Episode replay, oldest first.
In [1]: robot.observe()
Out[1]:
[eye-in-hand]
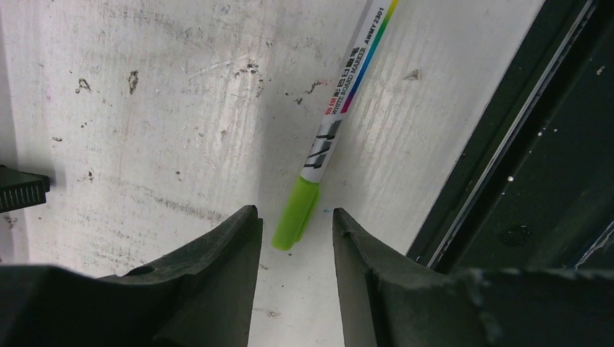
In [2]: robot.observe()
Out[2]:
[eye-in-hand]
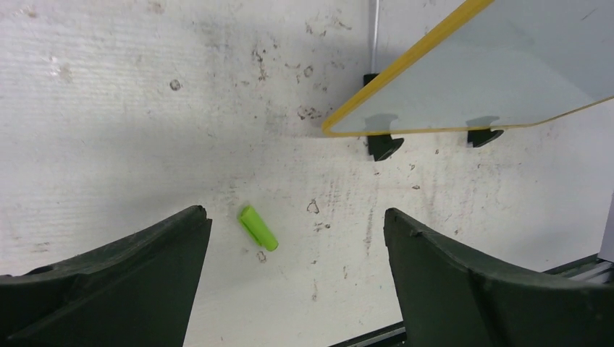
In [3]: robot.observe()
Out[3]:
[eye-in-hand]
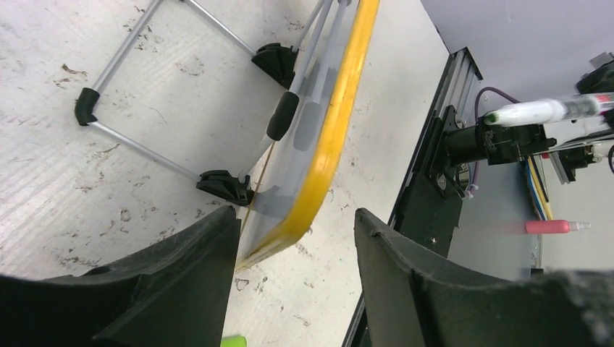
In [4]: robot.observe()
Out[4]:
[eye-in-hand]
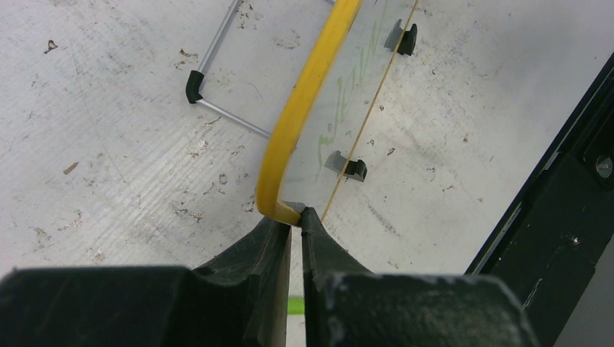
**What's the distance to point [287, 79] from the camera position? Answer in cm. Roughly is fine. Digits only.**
29

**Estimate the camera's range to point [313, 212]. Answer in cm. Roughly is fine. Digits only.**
14

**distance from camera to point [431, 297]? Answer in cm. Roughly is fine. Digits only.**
3

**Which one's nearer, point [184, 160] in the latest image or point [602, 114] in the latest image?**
point [184, 160] in the latest image

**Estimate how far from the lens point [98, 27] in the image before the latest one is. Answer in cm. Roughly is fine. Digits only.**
23

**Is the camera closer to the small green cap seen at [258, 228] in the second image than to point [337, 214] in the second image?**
Yes

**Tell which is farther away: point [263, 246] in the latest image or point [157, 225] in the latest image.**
point [157, 225] in the latest image

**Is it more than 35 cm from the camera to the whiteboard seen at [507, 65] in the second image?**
No

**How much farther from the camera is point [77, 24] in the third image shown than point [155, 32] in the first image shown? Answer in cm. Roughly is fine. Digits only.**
9

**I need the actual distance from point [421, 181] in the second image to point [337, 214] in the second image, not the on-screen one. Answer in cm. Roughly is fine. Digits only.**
10

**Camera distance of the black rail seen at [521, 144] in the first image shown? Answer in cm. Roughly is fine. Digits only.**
15

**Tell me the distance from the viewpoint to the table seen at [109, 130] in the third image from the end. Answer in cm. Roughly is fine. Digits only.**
19

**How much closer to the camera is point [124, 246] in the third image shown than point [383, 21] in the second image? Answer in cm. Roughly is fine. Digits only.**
4

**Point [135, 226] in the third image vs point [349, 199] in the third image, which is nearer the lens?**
point [135, 226] in the third image

